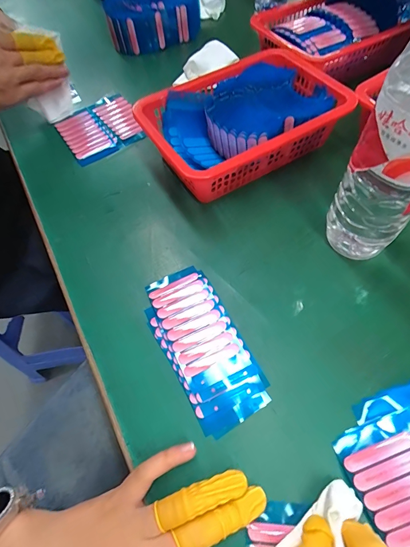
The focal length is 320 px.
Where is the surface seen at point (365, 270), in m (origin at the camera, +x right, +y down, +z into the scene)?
(0.160, -0.003, 0.318)

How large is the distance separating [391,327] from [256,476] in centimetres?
17.3

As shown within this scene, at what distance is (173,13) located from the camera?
540 millimetres

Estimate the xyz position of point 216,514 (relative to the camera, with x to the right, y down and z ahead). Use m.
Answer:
(0.007, 0.160, 0.210)

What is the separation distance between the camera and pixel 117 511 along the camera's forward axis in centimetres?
21.8

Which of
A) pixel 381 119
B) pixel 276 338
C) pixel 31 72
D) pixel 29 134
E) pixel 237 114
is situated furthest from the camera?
pixel 29 134

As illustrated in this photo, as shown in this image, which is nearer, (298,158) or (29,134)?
(298,158)

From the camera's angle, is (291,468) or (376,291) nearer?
(291,468)

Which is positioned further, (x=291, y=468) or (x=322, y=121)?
(x=322, y=121)

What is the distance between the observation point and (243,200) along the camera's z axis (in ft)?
1.214

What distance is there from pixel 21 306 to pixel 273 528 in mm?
595

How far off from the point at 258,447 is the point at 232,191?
26.6 centimetres

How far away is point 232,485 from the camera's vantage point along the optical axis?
0.700ft

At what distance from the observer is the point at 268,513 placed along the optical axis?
0.224m

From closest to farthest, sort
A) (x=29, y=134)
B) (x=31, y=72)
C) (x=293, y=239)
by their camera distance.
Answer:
(x=293, y=239), (x=31, y=72), (x=29, y=134)

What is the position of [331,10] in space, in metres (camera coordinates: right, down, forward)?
(0.182, -0.377, 0.460)

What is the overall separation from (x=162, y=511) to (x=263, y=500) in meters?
0.069

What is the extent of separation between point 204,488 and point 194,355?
9.5 centimetres

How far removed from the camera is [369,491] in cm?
21.6

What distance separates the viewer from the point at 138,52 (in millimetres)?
574

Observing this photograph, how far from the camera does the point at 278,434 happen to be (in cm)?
24.8

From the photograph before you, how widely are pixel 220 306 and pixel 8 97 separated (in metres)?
0.395

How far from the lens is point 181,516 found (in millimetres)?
207
